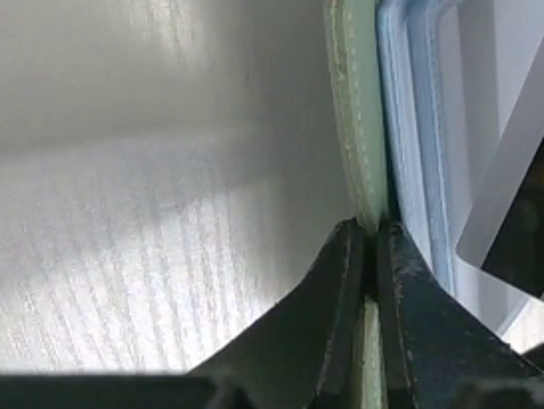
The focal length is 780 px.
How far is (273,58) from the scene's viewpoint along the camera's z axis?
0.154 metres

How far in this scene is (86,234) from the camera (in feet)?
0.506

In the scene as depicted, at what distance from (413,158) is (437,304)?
44 millimetres

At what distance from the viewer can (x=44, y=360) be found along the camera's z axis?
0.534 ft

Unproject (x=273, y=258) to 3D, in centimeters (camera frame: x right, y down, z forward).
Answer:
(0.1, 1.2, 17.7)

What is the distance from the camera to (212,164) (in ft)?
0.521

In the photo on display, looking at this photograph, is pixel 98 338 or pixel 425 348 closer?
pixel 425 348

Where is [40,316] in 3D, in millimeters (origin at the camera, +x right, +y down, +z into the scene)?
(-43, 21, 158)

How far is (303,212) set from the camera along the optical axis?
0.575ft

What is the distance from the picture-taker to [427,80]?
131mm

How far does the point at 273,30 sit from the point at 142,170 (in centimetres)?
3.7

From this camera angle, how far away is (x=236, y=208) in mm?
167

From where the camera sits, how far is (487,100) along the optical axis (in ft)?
0.484

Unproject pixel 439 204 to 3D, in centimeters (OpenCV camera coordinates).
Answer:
(3.1, 0.0, 14.4)

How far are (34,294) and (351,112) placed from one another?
0.230 ft

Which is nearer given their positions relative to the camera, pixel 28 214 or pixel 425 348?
pixel 425 348

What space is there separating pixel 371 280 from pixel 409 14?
0.045 metres

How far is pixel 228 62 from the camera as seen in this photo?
15.0 cm

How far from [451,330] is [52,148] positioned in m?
0.083
